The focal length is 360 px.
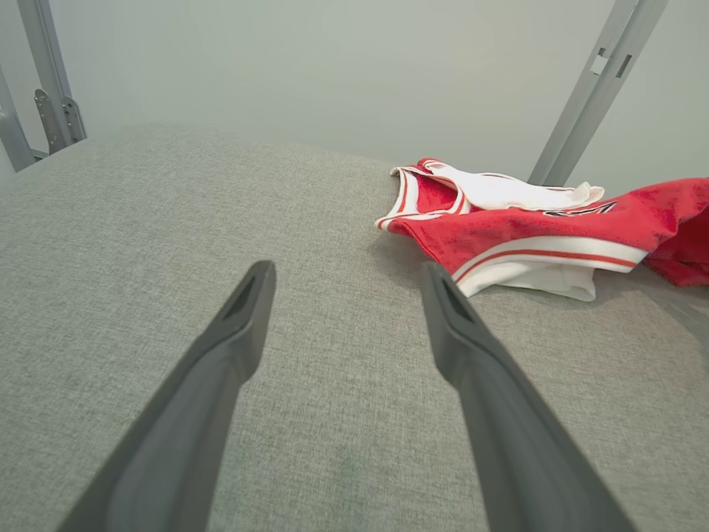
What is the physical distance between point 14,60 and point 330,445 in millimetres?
928

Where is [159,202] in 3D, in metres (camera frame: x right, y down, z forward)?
(-0.154, -0.051, 0.272)

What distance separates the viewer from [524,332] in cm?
23.1

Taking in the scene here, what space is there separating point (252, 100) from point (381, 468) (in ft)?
2.284

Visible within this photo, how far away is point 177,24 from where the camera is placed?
1.995ft

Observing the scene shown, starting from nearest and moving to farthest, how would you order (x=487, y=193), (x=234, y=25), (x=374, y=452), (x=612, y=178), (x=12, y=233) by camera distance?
(x=374, y=452) → (x=12, y=233) → (x=487, y=193) → (x=234, y=25) → (x=612, y=178)

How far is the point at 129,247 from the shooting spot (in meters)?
0.230

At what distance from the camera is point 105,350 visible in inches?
6.88

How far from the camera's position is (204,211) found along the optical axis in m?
0.271

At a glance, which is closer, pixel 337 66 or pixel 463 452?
pixel 463 452

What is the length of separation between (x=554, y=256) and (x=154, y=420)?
0.236m

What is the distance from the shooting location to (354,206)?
0.309 metres

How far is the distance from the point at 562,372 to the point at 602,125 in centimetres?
61.1

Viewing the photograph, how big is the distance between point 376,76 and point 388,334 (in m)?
0.559

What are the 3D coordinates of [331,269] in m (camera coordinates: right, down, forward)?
(-0.016, 0.002, 0.243)

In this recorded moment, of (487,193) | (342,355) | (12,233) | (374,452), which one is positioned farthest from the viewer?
(487,193)

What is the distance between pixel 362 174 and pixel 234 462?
0.288 metres

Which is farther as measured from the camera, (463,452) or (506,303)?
(506,303)

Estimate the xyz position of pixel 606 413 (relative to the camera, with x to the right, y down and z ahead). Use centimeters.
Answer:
(13.4, 7.9, 19.8)

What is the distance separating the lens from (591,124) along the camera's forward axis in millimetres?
636

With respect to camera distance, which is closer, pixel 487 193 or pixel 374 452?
pixel 374 452

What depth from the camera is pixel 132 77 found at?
0.677m

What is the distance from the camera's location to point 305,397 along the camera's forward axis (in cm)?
17.7
